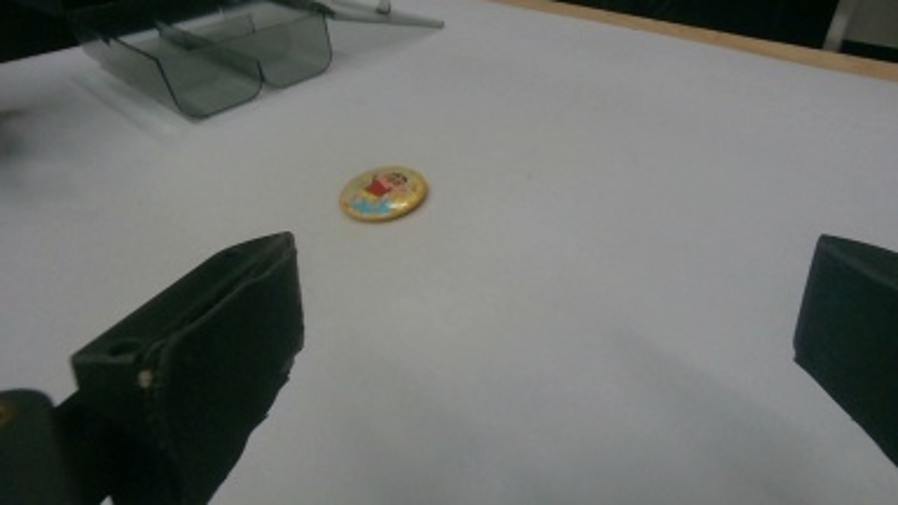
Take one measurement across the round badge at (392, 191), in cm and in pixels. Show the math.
Real size ≈ 4.5 cm
Opposite edges: (340, 205), (426, 183)
Size in the image = √((426 - 340)² + (205 - 183)²) = 89 px
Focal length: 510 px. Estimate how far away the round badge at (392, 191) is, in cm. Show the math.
Distance = focal length · real size / size in the image = 510 · 4.5 / 89 = 25.8 cm
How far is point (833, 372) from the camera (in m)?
0.081
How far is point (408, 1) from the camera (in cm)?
55.8
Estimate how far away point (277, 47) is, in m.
0.363
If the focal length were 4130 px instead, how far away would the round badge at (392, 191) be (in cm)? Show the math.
Distance = focal length · real size / size in the image = 4130 · 4.5 / 89 = 208.8 cm
